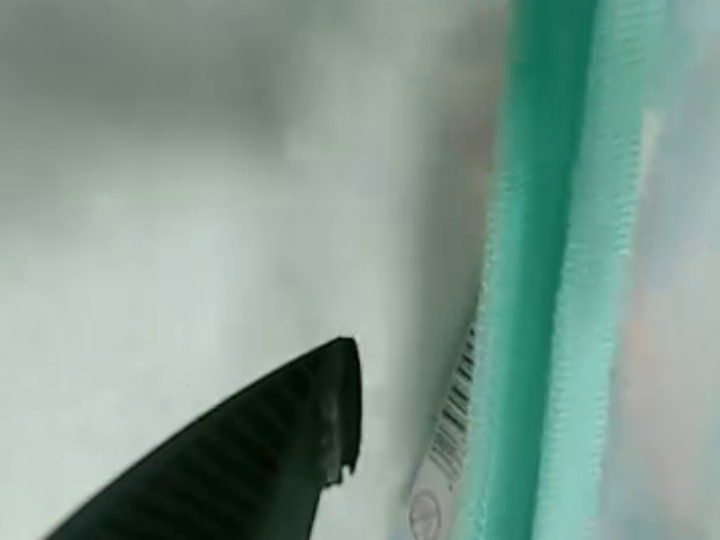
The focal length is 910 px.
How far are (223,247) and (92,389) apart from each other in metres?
0.033

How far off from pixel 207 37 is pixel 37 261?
0.147 feet

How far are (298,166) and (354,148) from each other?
0.037 feet

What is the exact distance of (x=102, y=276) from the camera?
6.06 inches

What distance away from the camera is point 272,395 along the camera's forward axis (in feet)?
0.390

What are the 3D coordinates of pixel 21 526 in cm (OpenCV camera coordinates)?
(-5.9, 4.5, 16.5)

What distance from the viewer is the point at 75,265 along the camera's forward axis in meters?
0.151

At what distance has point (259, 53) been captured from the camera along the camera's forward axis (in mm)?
151

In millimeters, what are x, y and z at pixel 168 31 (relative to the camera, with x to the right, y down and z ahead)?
(-30, -38, 144)

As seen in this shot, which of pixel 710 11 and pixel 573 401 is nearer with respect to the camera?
pixel 573 401

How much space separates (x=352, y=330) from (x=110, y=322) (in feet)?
0.153

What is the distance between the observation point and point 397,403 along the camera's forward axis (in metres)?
0.191

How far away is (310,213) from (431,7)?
1.71 inches

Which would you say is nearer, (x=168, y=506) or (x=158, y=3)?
(x=168, y=506)

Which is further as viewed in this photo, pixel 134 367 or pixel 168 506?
pixel 134 367

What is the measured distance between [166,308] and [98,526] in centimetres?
7.0

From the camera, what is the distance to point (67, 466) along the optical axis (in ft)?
0.541

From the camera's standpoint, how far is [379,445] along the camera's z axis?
0.633ft

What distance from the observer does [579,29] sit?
0.105m

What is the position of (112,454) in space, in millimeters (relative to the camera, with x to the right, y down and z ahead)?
(-44, 33, 168)

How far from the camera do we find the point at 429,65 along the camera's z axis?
0.166m
